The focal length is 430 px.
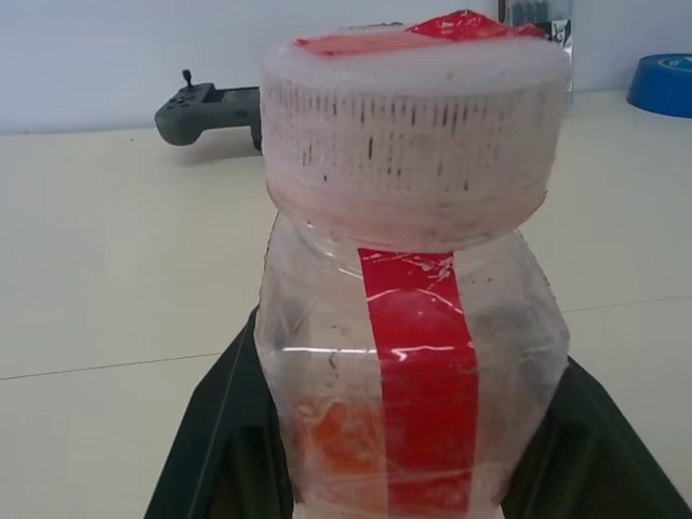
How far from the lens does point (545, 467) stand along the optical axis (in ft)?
0.205

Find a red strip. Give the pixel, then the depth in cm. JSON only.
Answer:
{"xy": [421, 374], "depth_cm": 5.4}

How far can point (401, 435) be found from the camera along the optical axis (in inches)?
2.28

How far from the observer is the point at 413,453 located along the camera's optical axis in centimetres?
5.9

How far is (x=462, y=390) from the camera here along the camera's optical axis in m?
0.055

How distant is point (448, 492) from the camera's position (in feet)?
0.207

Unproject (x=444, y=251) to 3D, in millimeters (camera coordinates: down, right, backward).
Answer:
(-1, 13, -60)

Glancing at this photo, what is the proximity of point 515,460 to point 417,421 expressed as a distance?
1.9 cm

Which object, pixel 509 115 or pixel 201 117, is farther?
pixel 201 117

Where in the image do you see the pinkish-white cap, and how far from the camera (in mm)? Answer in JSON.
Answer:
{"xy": [416, 120], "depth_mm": 59}

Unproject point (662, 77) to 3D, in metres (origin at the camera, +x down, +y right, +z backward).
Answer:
(-0.217, 0.368, -0.501)

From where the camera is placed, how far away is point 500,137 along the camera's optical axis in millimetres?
61

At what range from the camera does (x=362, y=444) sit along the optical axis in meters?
0.059

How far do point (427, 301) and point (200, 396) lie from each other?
3.7cm

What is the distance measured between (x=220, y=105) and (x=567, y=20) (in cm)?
39.8

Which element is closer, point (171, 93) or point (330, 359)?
point (330, 359)

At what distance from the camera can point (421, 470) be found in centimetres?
6.1

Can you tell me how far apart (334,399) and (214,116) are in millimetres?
393
